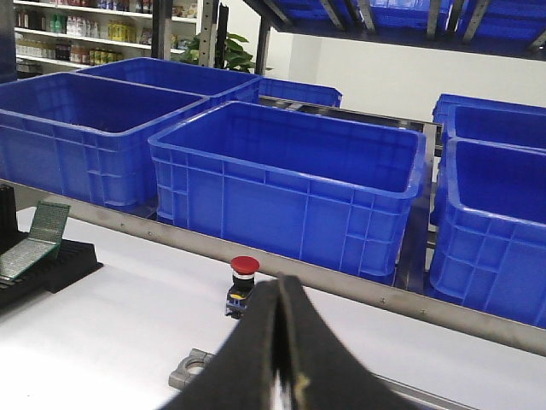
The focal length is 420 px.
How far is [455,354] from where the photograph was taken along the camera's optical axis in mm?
541

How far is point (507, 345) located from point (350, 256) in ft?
0.78

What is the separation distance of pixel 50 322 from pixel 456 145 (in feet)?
2.36

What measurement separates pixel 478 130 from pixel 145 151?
80.8 centimetres

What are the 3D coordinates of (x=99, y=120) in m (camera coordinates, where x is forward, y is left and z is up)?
(1.091, 0.442, 0.194)

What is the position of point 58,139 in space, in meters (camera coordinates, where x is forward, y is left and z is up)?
(0.738, 0.370, 0.097)

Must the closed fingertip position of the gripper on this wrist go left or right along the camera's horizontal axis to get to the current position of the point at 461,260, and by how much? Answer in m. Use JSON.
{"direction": "right", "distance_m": 0.255}

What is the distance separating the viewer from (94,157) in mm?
731

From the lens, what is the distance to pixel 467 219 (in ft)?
1.79

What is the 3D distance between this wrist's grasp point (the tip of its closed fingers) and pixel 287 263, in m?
0.55

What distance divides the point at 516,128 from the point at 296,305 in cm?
112.8

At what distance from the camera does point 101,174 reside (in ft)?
2.43

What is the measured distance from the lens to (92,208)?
77.1cm

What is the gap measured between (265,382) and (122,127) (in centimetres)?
109.3

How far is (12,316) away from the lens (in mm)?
508

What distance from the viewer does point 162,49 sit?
1.50 m

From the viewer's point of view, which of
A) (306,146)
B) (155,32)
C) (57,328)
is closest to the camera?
(57,328)

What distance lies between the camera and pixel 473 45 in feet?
7.00

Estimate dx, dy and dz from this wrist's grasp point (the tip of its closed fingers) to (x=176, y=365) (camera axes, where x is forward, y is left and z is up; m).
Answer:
(0.349, 0.107, -0.155)

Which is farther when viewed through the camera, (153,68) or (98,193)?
(153,68)

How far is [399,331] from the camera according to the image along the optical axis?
0.57 m

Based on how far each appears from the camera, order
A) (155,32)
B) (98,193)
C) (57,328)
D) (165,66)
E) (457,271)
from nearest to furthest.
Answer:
(57,328) < (457,271) < (98,193) < (165,66) < (155,32)

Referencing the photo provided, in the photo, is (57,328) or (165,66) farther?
(165,66)

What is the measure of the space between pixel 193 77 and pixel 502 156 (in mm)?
893

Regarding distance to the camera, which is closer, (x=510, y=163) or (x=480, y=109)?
(x=510, y=163)

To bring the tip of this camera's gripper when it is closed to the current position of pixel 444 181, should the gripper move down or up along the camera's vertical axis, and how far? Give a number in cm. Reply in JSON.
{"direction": "up", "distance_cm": 5.3}

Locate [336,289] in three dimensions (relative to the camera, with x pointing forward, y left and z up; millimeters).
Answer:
(648, -102, -146)
